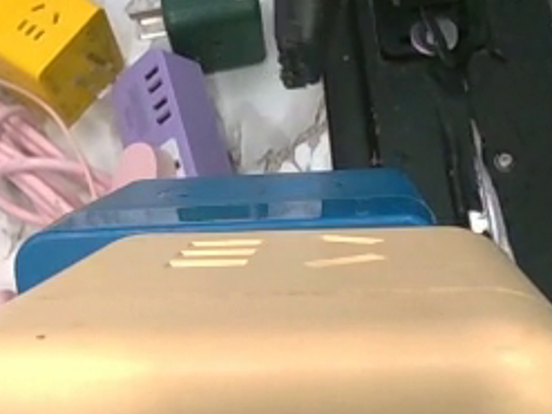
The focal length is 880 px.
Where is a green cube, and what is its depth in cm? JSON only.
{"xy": [211, 1], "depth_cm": 51.1}
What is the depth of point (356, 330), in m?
0.06
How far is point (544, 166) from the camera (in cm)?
53.4
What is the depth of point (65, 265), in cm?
11.7
